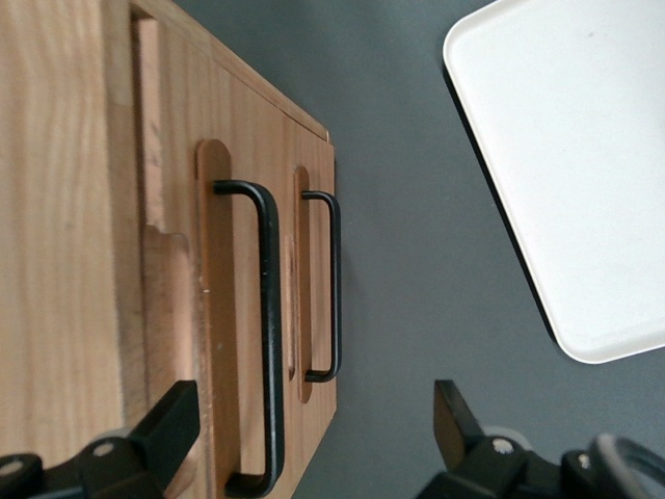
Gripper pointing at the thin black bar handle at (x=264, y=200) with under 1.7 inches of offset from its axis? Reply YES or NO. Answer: NO
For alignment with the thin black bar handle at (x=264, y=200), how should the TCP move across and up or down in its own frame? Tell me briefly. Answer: Shift 2.7 centimeters left and 7.2 centimeters up.
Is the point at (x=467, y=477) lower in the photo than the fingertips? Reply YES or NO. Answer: YES.
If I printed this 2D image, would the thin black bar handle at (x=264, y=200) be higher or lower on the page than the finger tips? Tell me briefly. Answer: The thin black bar handle at (x=264, y=200) is higher in the 2D image.
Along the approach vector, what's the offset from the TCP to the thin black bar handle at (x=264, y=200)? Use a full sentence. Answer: In the gripper's forward direction, the gap from the tips to the thin black bar handle at (x=264, y=200) measures 5.6 centimeters.
